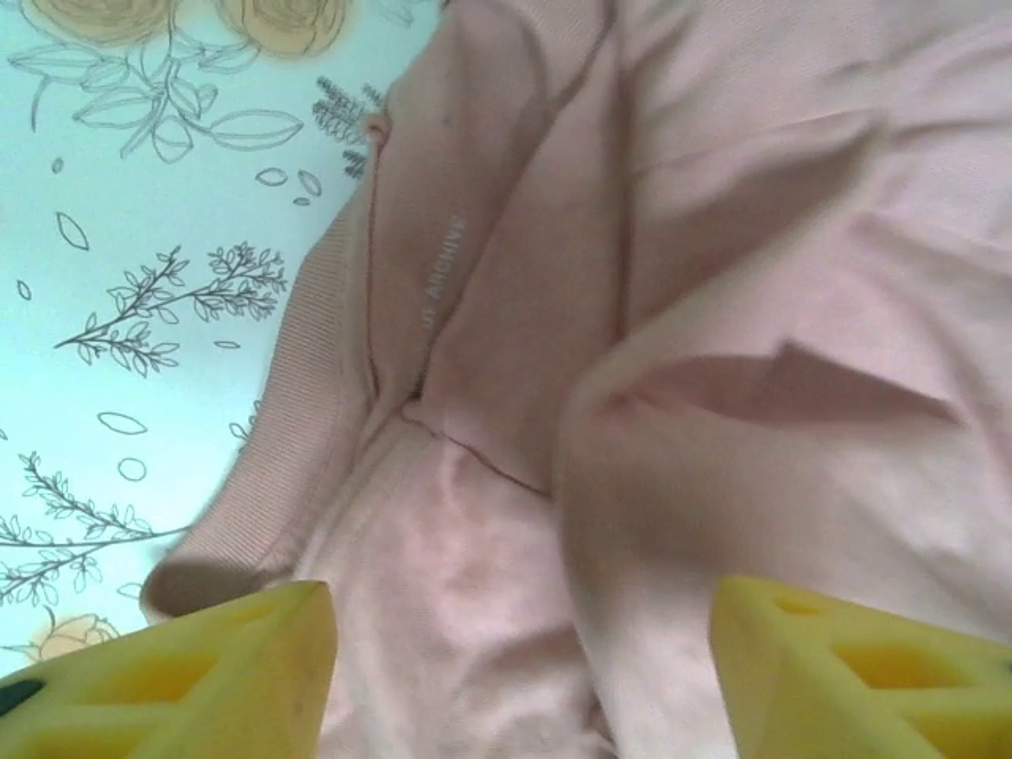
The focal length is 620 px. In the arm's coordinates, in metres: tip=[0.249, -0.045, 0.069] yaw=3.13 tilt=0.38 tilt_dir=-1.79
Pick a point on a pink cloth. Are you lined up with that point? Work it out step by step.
Pink cloth: at (649, 323)
Spot straight below the gripper: (502, 507)
Offset right in the image ≈ 0.032 m
Offset up in the image ≈ 0.043 m
Image right, in the arm's axes = (cos(yaw), sin(yaw)) = (cos(3.13), sin(3.13)) = (-1.000, 0.012)
Image up, in the arm's axes = (-sin(yaw), cos(yaw)) = (-0.012, -1.000)
Move = offset right * image right + offset up * image up = 0.032 * (-1.000, 0.012) + 0.043 * (-0.012, -1.000) = (-0.033, -0.043) m
Target = tip + move = (0.249, -0.045) + (-0.033, -0.043) = (0.216, -0.088) m
Distance to move = sqrt((-0.033)^2 + (-0.043)^2) = 0.054 m
Lined up (within 0.02 m)? 0.054 >= 0.02, so no
